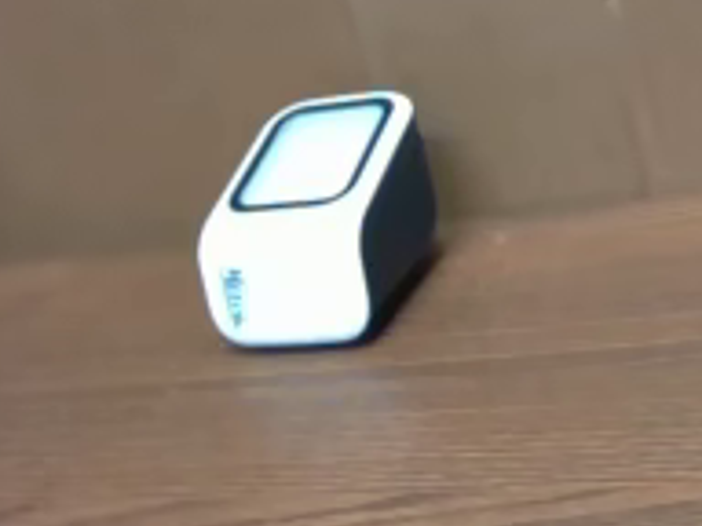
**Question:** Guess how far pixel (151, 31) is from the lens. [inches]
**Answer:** It's roughly 28.8 in from the lens.

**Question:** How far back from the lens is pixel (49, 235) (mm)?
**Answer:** It's 843 mm away.

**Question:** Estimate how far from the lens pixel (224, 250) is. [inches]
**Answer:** It's about 23.4 in away.

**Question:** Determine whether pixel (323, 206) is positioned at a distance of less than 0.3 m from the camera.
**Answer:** No.

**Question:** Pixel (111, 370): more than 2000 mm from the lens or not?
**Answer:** No.

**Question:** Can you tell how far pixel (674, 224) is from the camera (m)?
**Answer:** Looks like 0.600 m.

